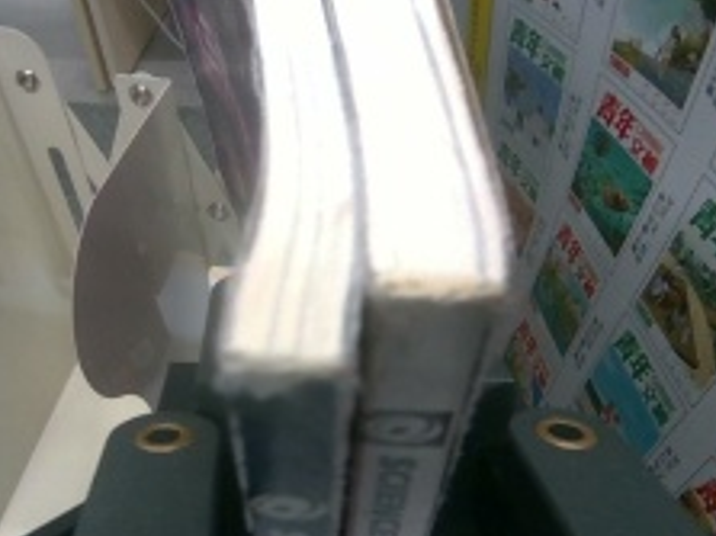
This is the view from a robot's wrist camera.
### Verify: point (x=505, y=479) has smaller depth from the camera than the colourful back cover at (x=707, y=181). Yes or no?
Yes.

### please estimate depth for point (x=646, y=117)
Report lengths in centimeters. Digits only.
13.6

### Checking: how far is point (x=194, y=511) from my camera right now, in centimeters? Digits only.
5.9

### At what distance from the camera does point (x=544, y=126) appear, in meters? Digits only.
0.172

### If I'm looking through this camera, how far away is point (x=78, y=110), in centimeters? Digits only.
159.7

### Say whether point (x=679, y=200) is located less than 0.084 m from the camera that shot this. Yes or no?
No.

